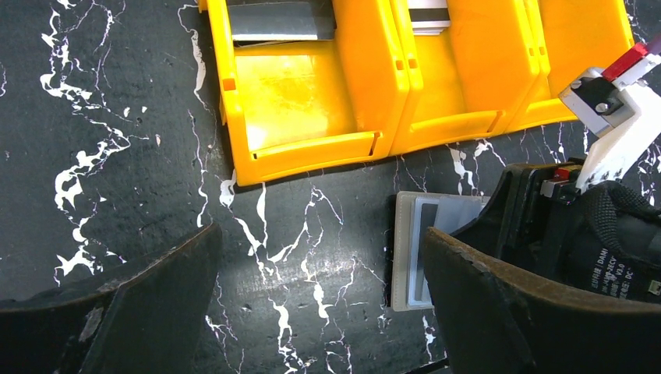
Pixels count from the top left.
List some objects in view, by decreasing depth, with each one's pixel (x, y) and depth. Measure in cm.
yellow plastic bin: [470, 79]; 32.0 cm
yellow plastic bin: [289, 108]; 27.7 cm

